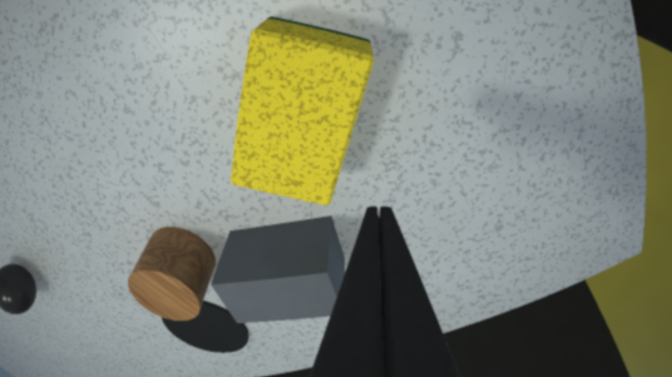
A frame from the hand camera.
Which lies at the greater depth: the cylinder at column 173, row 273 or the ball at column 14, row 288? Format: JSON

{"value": "ball"}

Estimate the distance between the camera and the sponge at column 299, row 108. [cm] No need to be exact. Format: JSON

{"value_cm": 18}

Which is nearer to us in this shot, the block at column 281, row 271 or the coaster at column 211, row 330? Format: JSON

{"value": "block"}

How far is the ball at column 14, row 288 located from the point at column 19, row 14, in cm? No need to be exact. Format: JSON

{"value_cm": 28}

